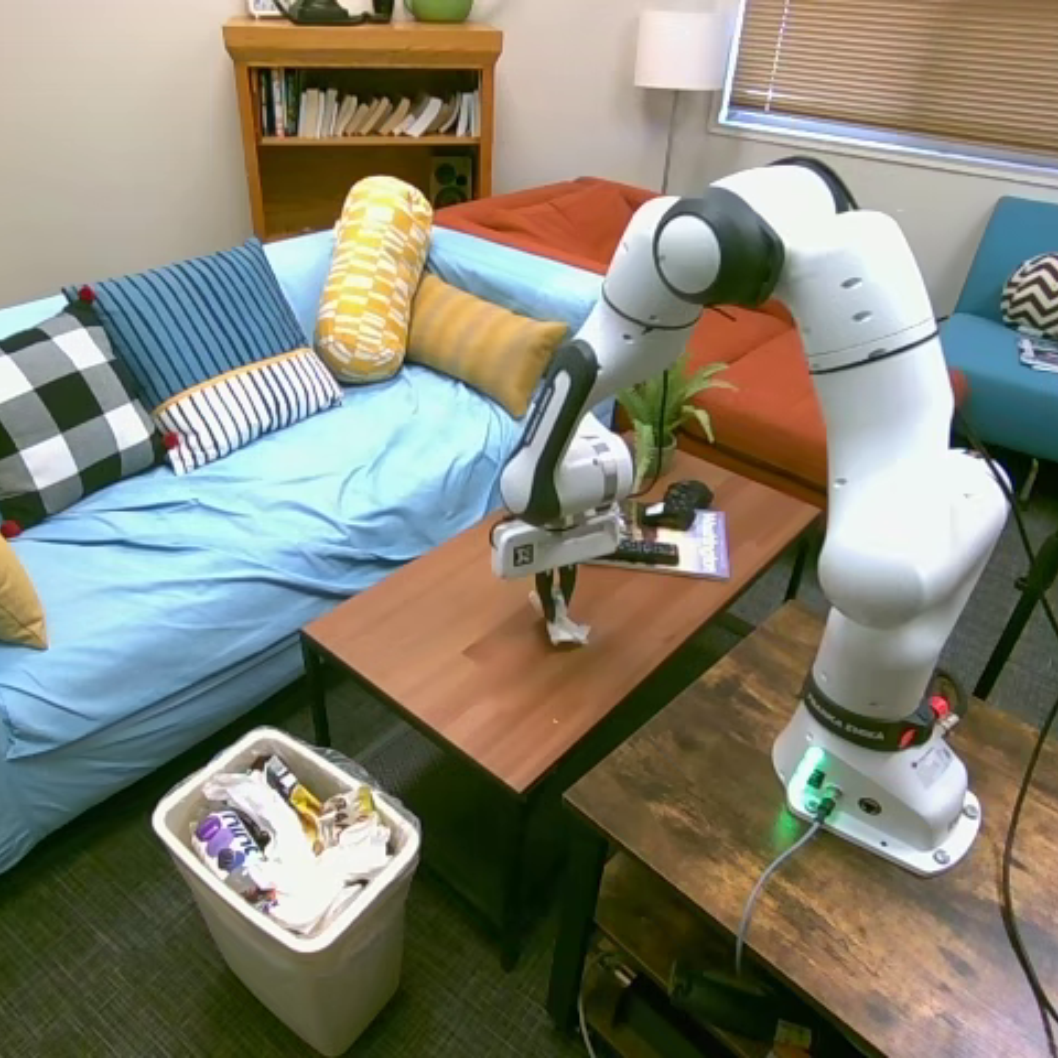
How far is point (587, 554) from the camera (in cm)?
128.2
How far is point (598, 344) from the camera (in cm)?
95.6
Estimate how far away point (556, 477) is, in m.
1.04
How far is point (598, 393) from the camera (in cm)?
96.9
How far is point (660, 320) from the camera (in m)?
0.93
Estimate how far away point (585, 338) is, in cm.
97.1
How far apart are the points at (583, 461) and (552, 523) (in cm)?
8.5
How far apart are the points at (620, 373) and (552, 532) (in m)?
0.33
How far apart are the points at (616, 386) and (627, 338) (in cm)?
5.6
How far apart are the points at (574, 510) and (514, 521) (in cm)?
15.4
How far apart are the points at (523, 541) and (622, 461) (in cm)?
19.7
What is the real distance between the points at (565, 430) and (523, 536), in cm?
25.6
